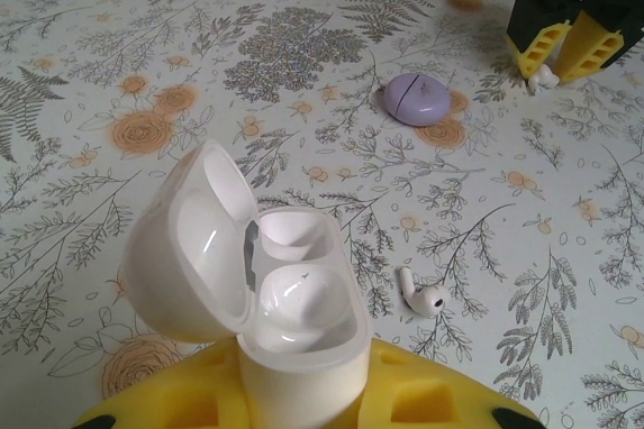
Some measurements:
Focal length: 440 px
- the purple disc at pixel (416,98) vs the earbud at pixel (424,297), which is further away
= purple disc
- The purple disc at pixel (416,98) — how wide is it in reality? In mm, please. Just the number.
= 50
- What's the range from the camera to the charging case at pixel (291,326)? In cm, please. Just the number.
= 7.2
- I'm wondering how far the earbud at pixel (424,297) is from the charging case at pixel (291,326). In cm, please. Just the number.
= 17.2
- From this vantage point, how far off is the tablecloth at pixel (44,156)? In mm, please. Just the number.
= 292
